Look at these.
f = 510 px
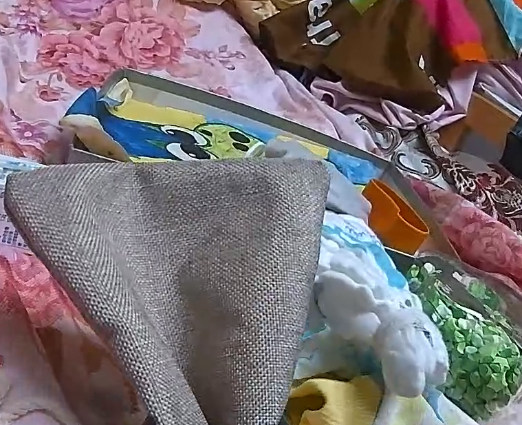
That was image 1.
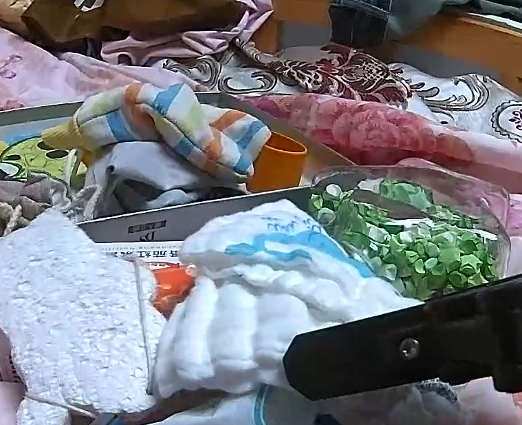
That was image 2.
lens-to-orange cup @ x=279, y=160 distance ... 389 millimeters.
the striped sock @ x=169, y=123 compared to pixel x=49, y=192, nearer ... Pixel x=49, y=192.
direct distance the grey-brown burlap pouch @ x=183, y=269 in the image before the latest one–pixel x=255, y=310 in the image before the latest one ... 24 millimeters.
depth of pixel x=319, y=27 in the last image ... 700 millimeters.
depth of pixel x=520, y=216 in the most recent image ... 373 millimeters.
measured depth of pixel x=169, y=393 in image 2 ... 149 millimeters.
